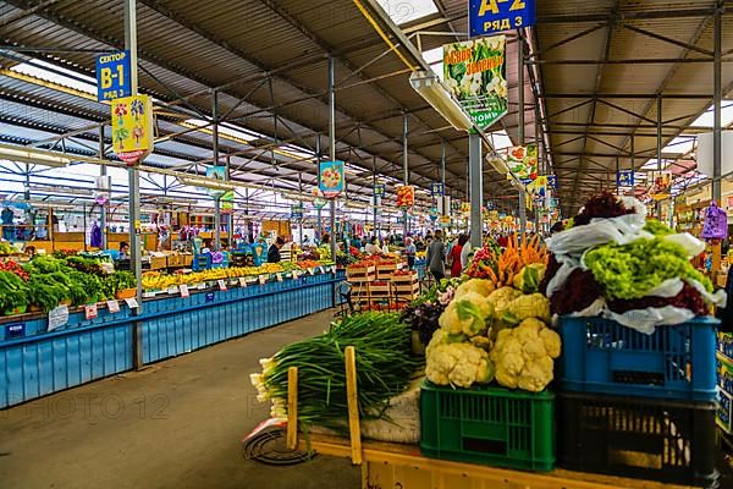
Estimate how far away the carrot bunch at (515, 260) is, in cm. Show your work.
Endpoints: (488, 274), (542, 240)
Real size ≈ 34.6 cm
Size in the image = √((542 − 488)² + (274 − 240)²) = 64 px
Focal length ≈ 470 px
Distance from the camera = focal length × real size ÷ size in the image = 470 × 34.6 ÷ 64 = 254.1 cm
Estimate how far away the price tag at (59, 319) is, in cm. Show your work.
Endpoints: (58, 305), (58, 328)
Real size ≈ 25.0 cm
Size in the image = 328 − 305 = 23 px
Distance from the camera = focal length × real size ÷ size in the image = 470 × 25.0 ÷ 23 = 510.9 cm
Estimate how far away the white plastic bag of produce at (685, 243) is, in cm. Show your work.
Endpoints: (669, 234), (698, 256)
Real size ≈ 13.1 cm
Size in the image = √((698 − 669)² + (256 − 234)²) = 36 px
Distance from the camera = focal length × real size ÷ size in the image = 470 × 13.1 ÷ 36 = 171.0 cm
